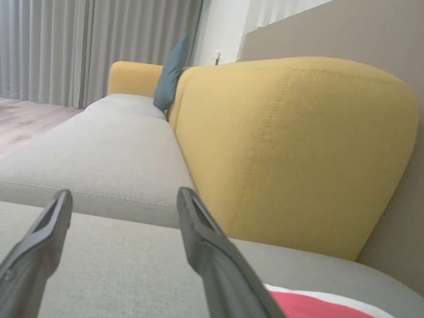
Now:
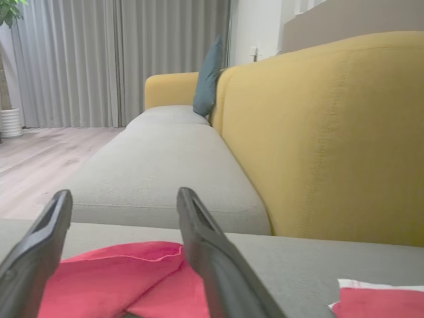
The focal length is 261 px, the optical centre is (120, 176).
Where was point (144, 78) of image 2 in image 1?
[111, 62]
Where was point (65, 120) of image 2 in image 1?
[23, 92]
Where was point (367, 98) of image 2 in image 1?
[299, 115]
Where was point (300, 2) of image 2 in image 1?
[263, 15]
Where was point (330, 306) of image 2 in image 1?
hidden
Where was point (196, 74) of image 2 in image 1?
[160, 68]
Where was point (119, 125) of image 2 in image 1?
[80, 106]
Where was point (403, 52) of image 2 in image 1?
[336, 78]
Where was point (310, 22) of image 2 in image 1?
[269, 36]
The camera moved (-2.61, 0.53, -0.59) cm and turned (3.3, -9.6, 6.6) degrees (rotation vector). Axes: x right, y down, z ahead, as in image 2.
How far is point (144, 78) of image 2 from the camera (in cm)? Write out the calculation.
In image 1: (111, 62)
Lens distortion: small
Corrected for the turn = (111, 62) rotated by (-3.3, 9.6, -6.6) degrees = (143, 78)
Shift in x = 143 - 144 = -1 px, too small to triangulate
Depth by eye ≈ 358.4 cm
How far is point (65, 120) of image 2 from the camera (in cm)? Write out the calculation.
In image 1: (23, 92)
Lens distortion: small
Corrected for the turn = (23, 92) rotated by (-3.3, 9.6, -6.6) degrees = (64, 120)
Shift in x = 64 - 65 = -1 px, too small to triangulate
Depth by eye ≈ 403.4 cm
